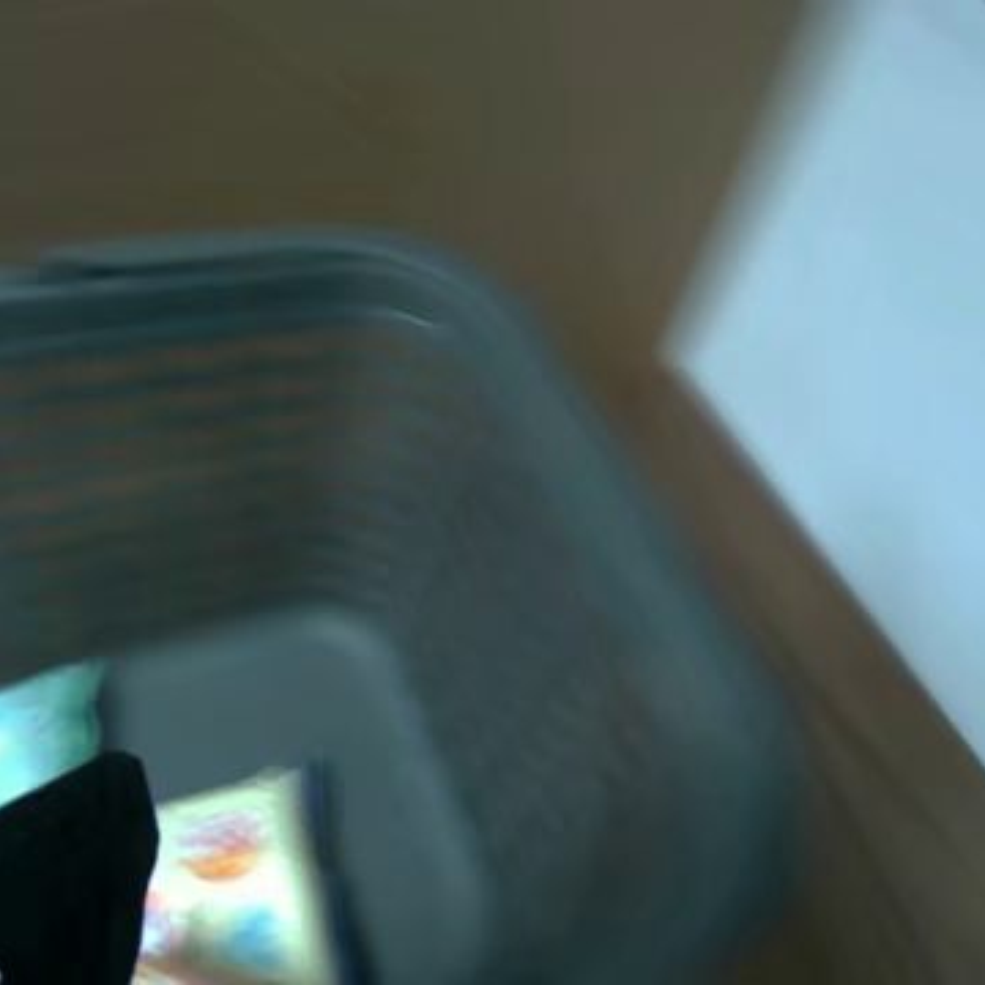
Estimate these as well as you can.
**Question:** Left/right offset of the grey slatted basket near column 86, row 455 with respect to the end effector?
**Answer:** left 0.209 m

**Question:** After a 0.2 m push forward along its pointing axis, is the end effector still shy of the grey slatted basket?
**Answer:** yes

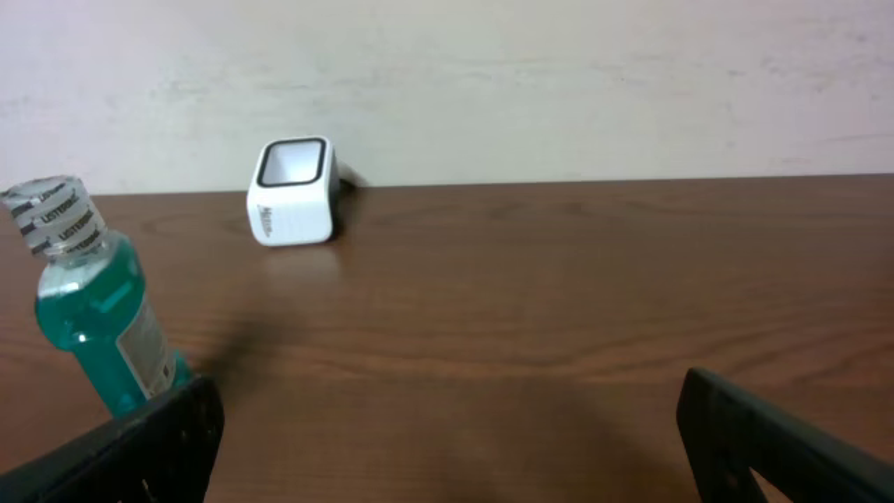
**Question:** Left/right offset of the teal bottle with respect to the end effector?
**Answer:** left 0.195 m

**Question:** After a 0.3 m push forward along its pointing axis, is the end effector still shy of the teal bottle?
**Answer:** no

